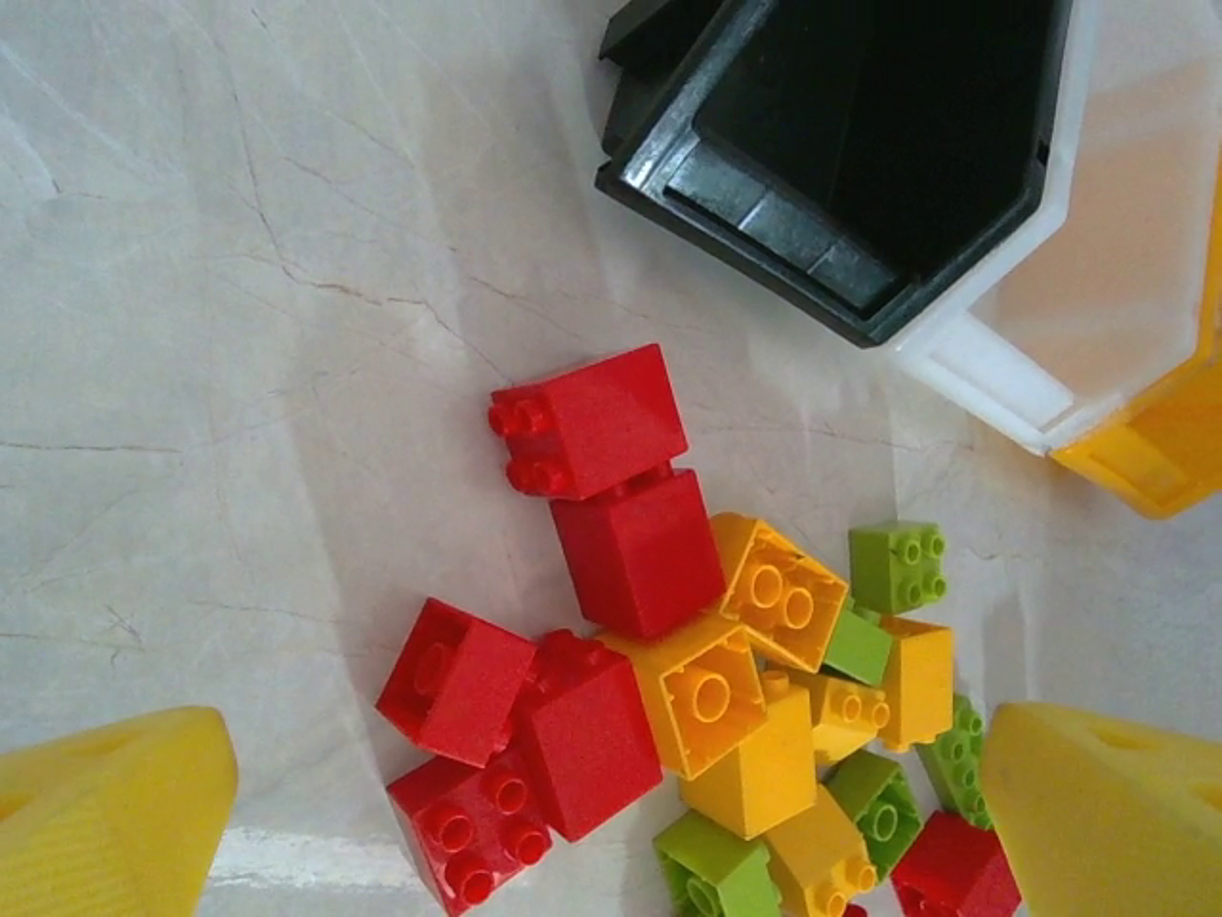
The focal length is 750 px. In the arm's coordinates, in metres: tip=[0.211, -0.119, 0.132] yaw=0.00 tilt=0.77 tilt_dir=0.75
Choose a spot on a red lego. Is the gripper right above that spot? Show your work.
Red lego: at (461, 673)
Where the gripper would land: (334, 617)
Offset right in the picture ≈ 0.020 m
Offset up in the picture ≈ -0.011 m
Picture right, in the arm's axes = (cos(yaw), sin(yaw)) = (cos(0.00), sin(0.00)) = (1.000, 0.000)
Picture up, in the arm's axes = (-sin(yaw), cos(yaw)) = (0.000, 1.000)
Move = offset right × picture right + offset up × picture up = 0.020 × (1.000, 0.000) + (-0.011) × (0.000, 1.000) = (0.020, -0.011) m
New position = tip + move = (0.211, -0.119) + (0.020, -0.011) = (0.231, -0.130) m
Length of the move = √(0.020² + (-0.011)²) = 0.023 m
Lined up (within 0.02 m)? 0.023 ≥ 0.02, so no
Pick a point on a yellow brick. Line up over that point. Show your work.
Yellow brick: at (760, 784)
Where the gripper would land: (334, 617)
Offset right in the picture ≈ 0.117 m
Offset up in the picture ≈ -0.058 m
Picture right, in the arm's axes = (cos(yaw), sin(yaw)) = (cos(0.00), sin(0.00)) = (1.000, 0.000)
Picture up, in the arm's axes = (-sin(yaw), cos(yaw)) = (0.000, 1.000)
Move = offset right × picture right + offset up × picture up = 0.117 × (1.000, 0.000) + (-0.058) × (0.000, 1.000) = (0.117, -0.058) m
New position = tip + move = (0.211, -0.119) + (0.117, -0.058) = (0.328, -0.177) m
Length of the move = √(0.117² + (-0.058)²) = 0.131 m
Lined up already (within 0.02 m)? 0.131 ≥ 0.02, so no
